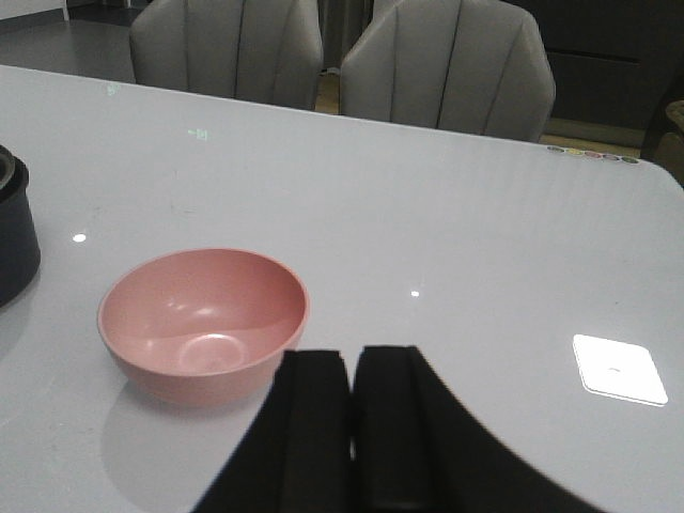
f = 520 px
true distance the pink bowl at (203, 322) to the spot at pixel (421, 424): 13.1 in
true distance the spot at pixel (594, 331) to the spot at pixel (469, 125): 32.7 in
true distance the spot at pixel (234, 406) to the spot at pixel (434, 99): 40.2 in
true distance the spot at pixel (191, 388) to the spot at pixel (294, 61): 40.5 in
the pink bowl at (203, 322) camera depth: 15.8 in
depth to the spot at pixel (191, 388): 12.1 in
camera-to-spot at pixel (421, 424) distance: 3.6 in
